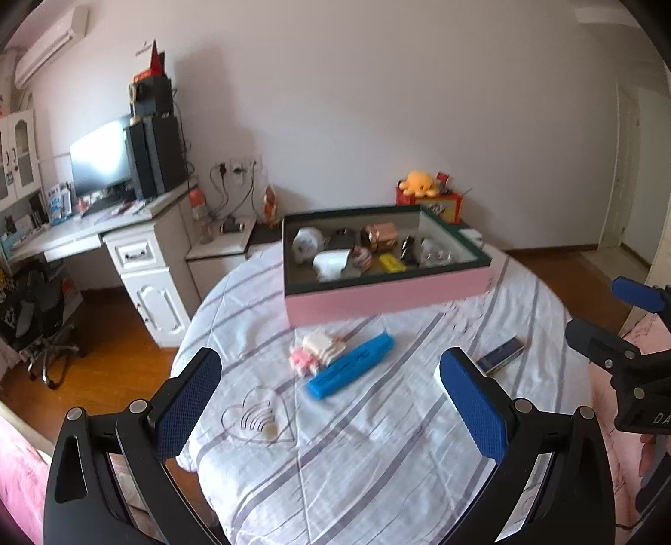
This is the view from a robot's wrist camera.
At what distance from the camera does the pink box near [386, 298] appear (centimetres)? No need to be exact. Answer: around 31 centimetres
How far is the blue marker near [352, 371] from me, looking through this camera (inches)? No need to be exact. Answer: around 9 inches
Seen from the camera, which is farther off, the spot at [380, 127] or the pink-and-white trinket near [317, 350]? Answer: the spot at [380, 127]
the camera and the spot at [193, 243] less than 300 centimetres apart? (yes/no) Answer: yes
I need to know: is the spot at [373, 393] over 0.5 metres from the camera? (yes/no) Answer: no
